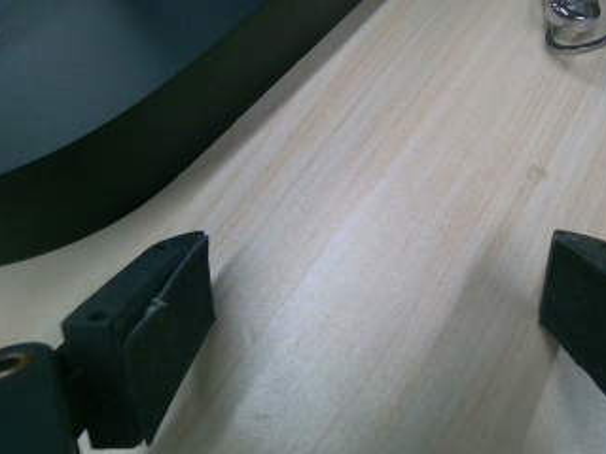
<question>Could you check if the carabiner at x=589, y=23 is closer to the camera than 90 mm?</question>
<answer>nope</answer>
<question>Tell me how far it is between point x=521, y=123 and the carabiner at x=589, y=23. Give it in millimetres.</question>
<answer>53</answer>
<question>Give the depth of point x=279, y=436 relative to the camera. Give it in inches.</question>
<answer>3.5</answer>
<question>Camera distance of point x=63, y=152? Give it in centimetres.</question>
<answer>9.3</answer>
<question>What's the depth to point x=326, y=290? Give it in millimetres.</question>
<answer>105</answer>
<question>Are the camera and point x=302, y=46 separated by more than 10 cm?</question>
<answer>yep</answer>
